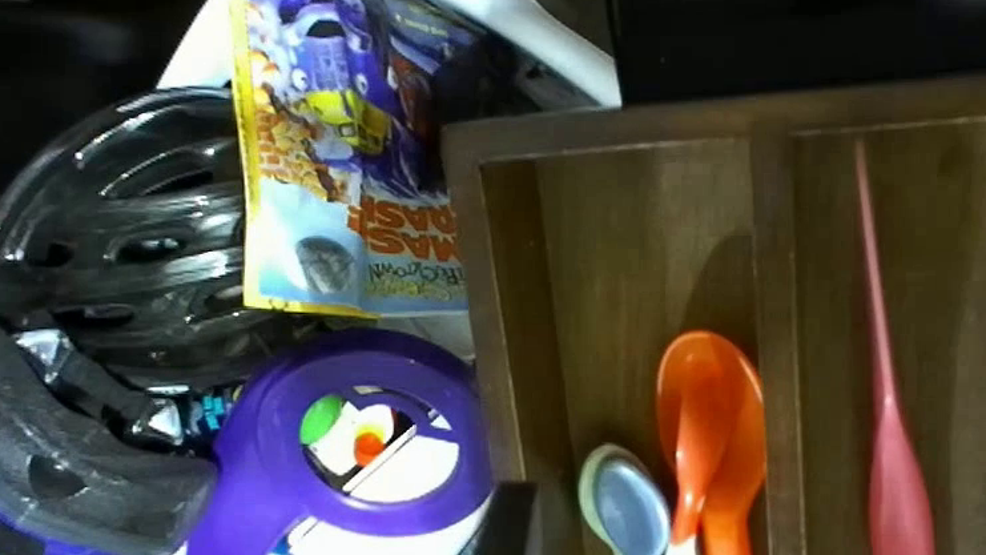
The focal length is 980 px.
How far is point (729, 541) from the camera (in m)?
0.275
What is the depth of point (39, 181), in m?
0.652
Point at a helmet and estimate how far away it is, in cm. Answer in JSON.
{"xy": [105, 256], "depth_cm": 64.2}
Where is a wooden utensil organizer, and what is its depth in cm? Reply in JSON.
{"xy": [655, 218], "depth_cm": 26.2}
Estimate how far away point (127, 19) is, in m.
0.701
